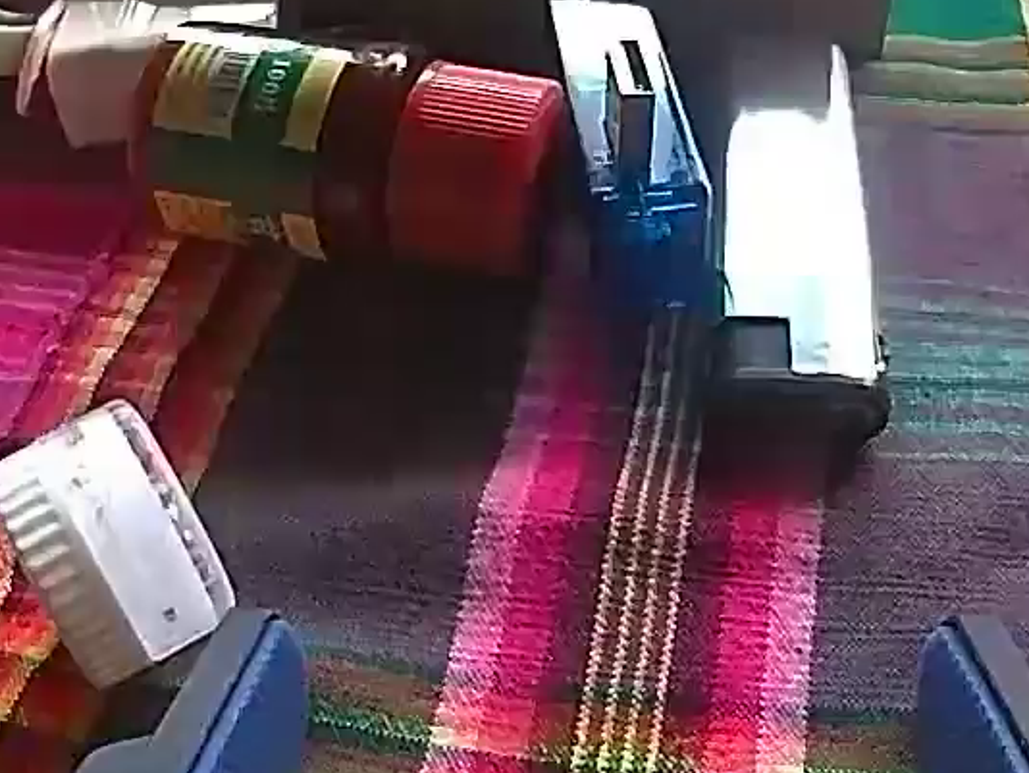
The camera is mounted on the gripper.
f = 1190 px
In reality, the red cap is 1.9 cm wide.
As for the white plug-in charger block and the red cap, the farther away is the red cap.
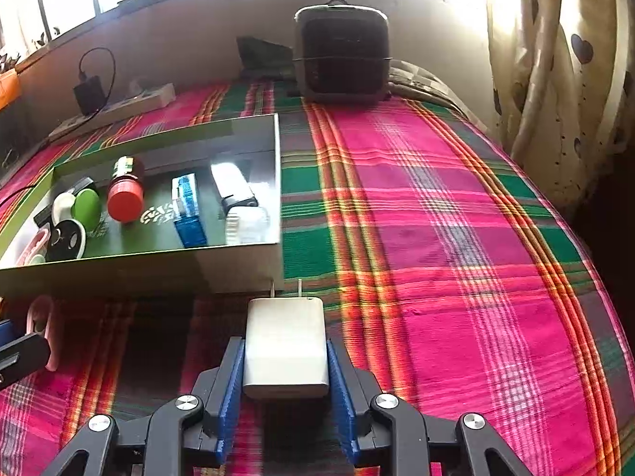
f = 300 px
In reality, the white block seen at (285, 342) is 3.1 cm wide.
As for the bed cover and the white block seen at (285, 342), the farther away is the bed cover.
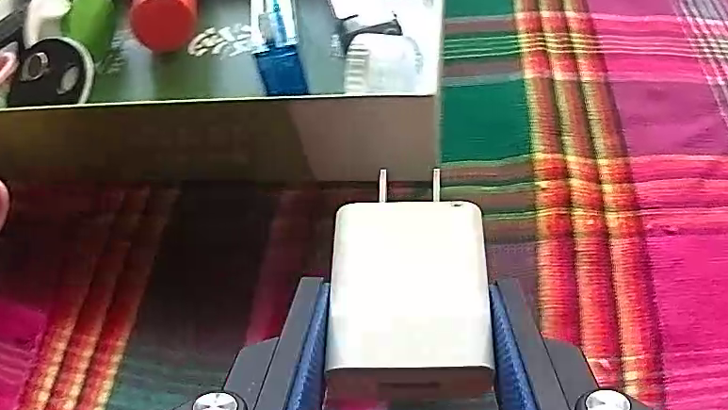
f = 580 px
In reality, the white charger is 3.1 cm wide.
As for the white charger and the red cap, the farther away is the red cap.
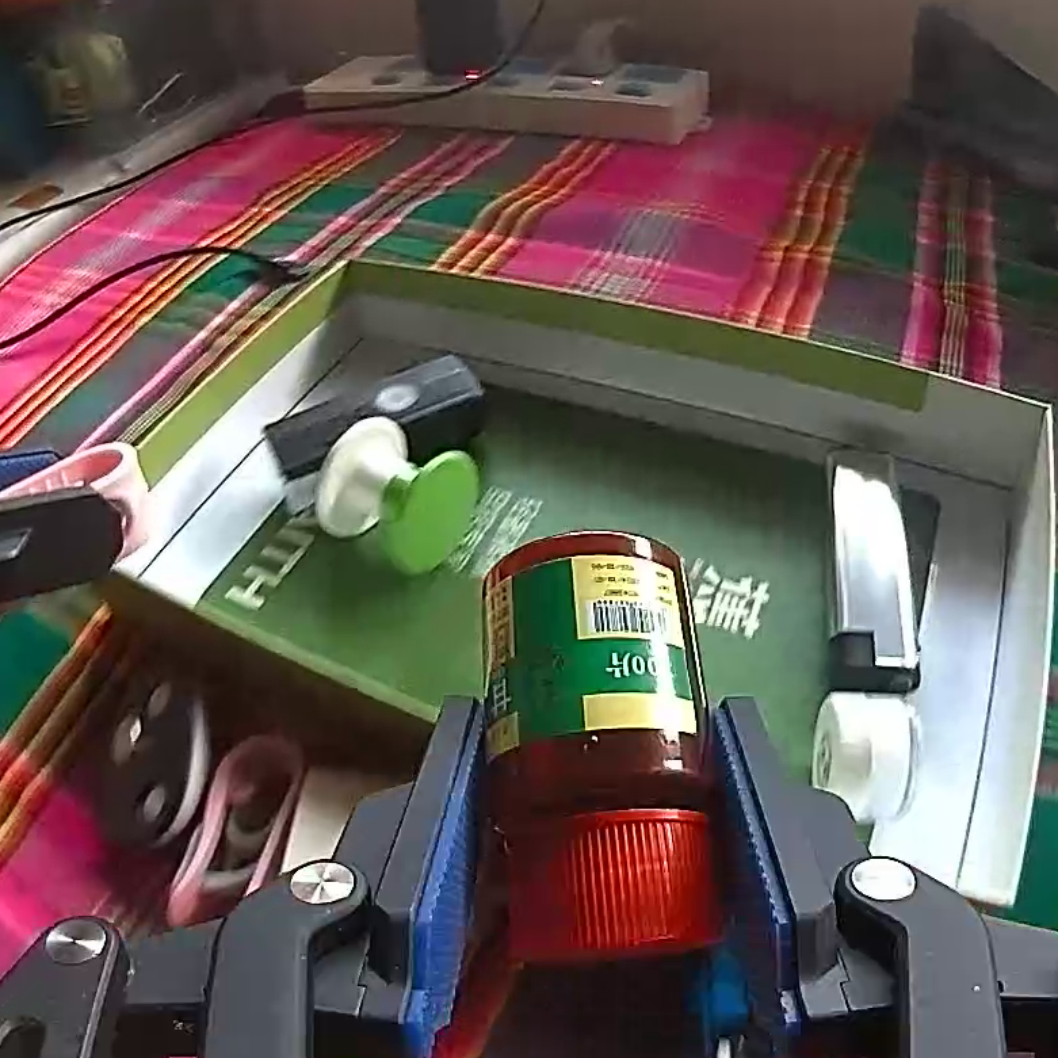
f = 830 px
In reality, the red-capped bottle is 2.9 cm wide.
As for the white power strip and the red-capped bottle, the farther away is the white power strip.
